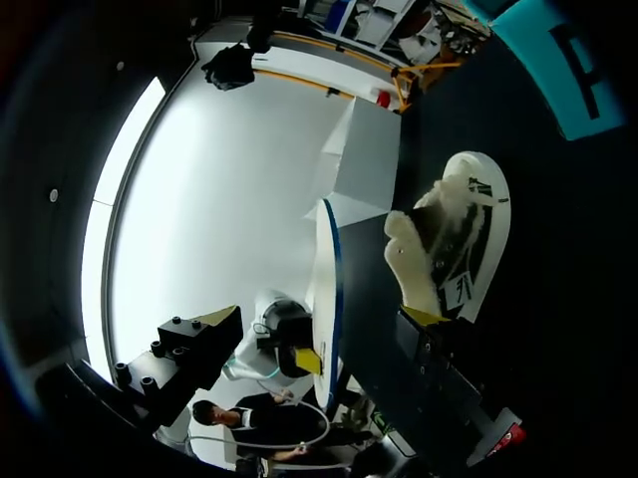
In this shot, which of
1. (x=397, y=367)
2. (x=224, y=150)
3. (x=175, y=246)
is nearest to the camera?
(x=397, y=367)

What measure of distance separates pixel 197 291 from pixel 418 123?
173.5 cm

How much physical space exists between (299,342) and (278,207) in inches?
55.27

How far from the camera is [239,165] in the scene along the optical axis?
155.7 centimetres

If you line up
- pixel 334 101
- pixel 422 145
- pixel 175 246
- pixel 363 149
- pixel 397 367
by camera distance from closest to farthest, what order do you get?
pixel 397 367 → pixel 422 145 → pixel 363 149 → pixel 175 246 → pixel 334 101

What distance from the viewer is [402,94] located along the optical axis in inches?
65.41

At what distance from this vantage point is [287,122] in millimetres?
1647

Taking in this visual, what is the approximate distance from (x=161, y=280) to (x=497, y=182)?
1.985 m

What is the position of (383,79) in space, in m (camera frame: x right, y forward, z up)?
(0.636, 1.632, 1.601)

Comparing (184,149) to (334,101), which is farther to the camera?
(334,101)

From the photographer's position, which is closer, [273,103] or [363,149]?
[363,149]

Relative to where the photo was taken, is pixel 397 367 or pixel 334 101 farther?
pixel 334 101

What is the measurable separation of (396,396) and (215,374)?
309mm

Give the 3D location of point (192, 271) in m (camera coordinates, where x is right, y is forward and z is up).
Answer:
(-1.014, 1.438, -0.278)

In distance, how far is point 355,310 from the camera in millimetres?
491

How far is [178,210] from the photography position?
1438 mm

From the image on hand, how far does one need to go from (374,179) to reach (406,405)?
443 millimetres

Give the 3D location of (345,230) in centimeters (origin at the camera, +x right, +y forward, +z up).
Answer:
(8.5, 72.1, 2.0)

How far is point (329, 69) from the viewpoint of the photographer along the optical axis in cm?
164.7

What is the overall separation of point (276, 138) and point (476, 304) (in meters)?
1.792

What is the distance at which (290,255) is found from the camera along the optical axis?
161.0 centimetres

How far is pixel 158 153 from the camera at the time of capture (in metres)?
1.406

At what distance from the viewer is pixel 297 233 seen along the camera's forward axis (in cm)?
162.9
